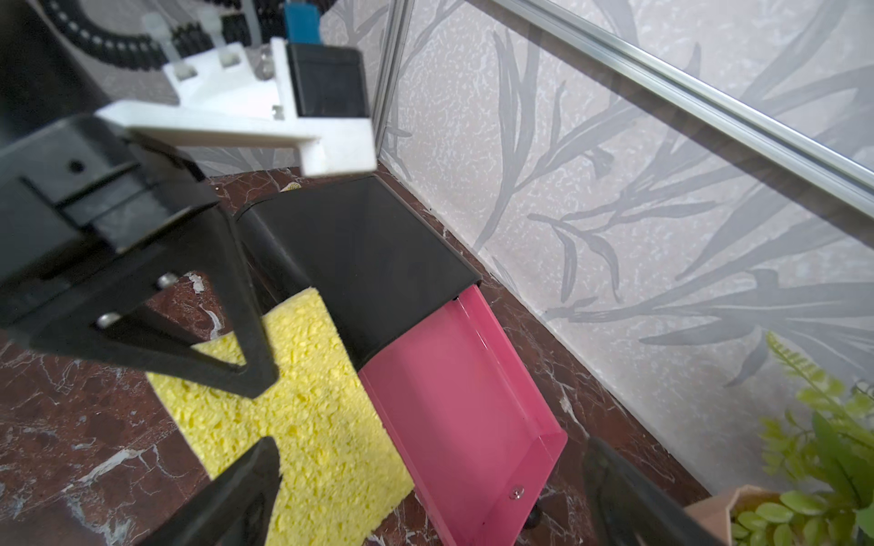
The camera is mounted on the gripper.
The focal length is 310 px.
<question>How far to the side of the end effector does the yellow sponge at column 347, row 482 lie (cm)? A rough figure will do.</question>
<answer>left: 4</answer>
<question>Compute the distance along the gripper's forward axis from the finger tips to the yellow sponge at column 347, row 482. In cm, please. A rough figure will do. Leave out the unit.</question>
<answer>3</answer>
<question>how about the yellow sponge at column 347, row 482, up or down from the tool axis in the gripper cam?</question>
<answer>down</answer>
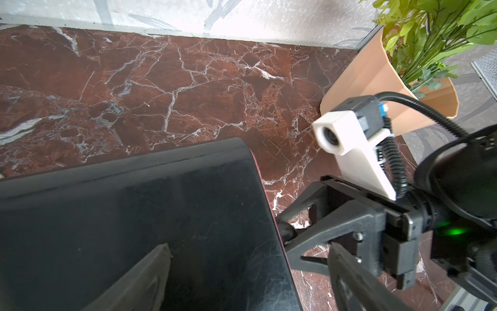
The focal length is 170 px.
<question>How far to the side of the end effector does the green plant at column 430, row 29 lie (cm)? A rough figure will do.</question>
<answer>right: 29</answer>
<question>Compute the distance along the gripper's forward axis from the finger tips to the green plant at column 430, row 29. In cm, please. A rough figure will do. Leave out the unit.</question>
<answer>27</answer>
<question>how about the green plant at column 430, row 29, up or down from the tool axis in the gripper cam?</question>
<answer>up</answer>
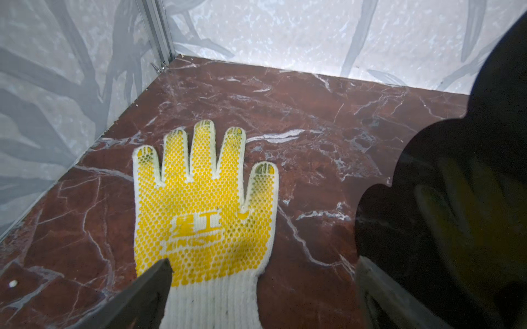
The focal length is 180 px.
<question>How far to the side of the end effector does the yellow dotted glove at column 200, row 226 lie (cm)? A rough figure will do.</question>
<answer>left: 6</answer>
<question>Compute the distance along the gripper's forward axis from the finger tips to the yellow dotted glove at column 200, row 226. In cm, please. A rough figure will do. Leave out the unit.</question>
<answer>6</answer>
